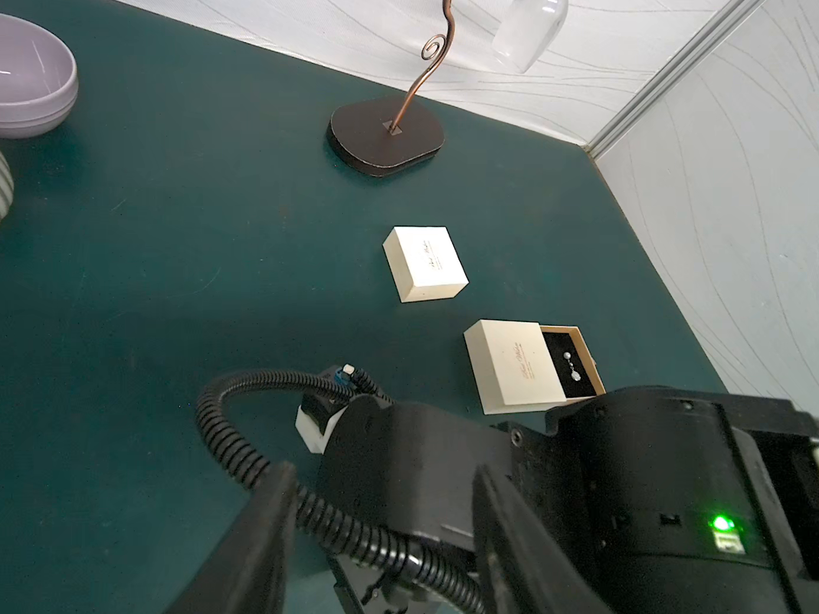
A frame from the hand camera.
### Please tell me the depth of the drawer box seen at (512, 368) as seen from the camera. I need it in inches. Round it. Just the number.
17

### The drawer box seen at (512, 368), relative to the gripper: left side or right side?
right

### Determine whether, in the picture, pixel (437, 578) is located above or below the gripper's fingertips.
below

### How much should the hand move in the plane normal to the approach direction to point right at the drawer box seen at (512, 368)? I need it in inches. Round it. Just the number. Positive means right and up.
(5, -8)

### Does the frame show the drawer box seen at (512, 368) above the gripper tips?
yes

